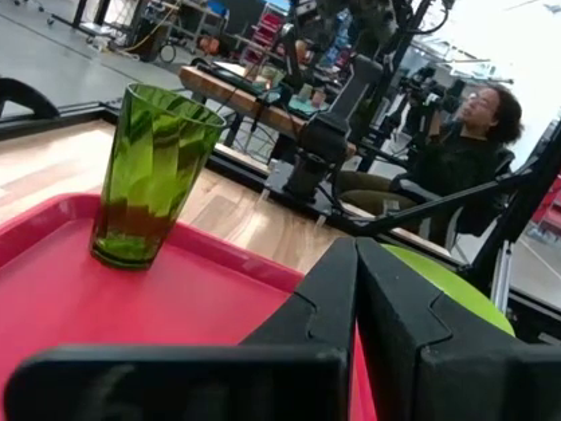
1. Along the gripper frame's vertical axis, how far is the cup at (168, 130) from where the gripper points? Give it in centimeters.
Move the gripper 2.7 cm down.
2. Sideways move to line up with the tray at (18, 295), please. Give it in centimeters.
23.3 cm left, roughly.
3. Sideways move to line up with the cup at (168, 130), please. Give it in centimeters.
13.7 cm left, roughly.
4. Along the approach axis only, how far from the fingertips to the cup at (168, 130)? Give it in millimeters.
Around 260 mm to go.
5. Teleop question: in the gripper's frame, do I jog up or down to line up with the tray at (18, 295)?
You'd move down.
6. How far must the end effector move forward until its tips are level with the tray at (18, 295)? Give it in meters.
Roughly 0.174 m.
